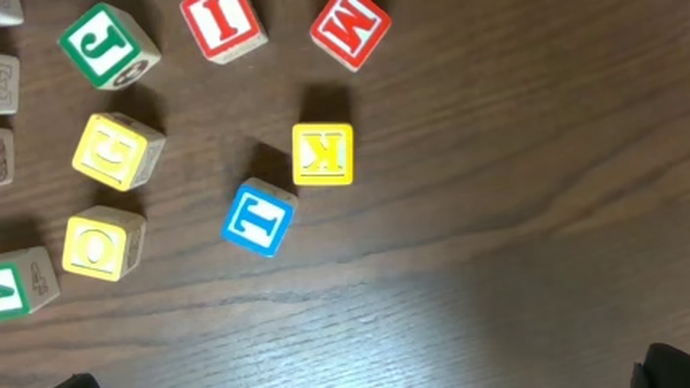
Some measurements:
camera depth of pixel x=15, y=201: 29.9 cm
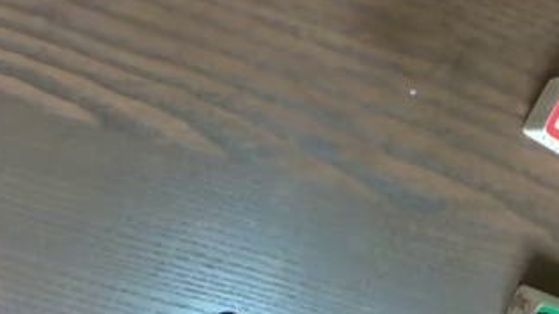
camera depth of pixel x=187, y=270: 28.4 cm
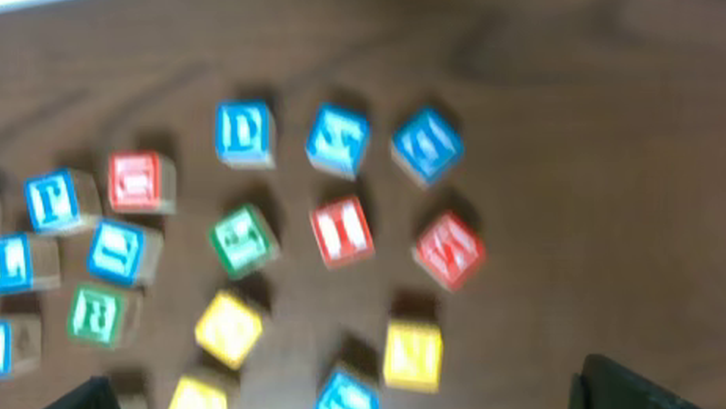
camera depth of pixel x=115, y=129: 33.1 cm
